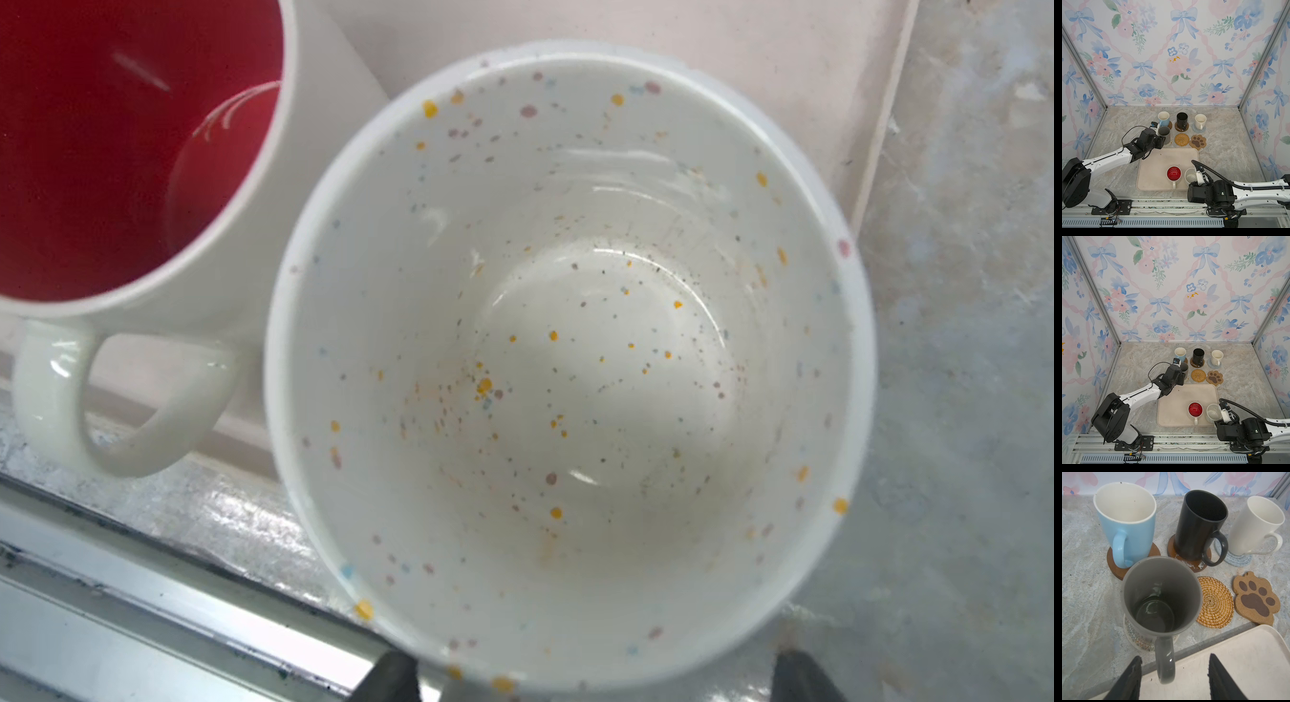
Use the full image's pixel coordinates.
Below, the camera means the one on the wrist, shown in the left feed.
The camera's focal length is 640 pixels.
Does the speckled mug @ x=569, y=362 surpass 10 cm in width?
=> No
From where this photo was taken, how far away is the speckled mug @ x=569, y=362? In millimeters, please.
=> 181 mm or so.
